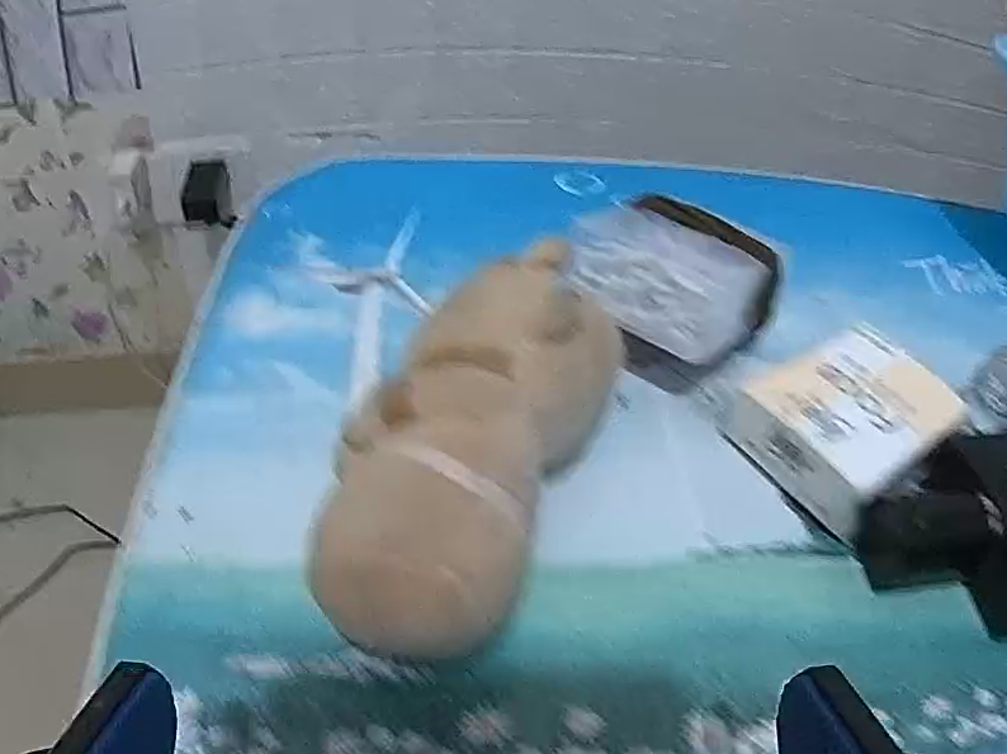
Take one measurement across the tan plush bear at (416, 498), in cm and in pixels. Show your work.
Physical span ≈ 3.9 cm
Opposite edges: (336, 486), (535, 516)
Span in the image = √((535 - 336)² + (516 - 486)²) = 201 px
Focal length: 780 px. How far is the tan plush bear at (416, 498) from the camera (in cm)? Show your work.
Distance from the camera = focal length · physical span / span in the image = 780 · 3.9 / 201 = 15.1 cm
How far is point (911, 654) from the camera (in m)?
0.165
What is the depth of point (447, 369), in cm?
16.6
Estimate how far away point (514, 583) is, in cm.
14.8
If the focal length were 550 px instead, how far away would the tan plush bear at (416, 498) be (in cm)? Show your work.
Distance from the camera = focal length · physical span / span in the image = 550 · 3.9 / 201 = 10.7 cm
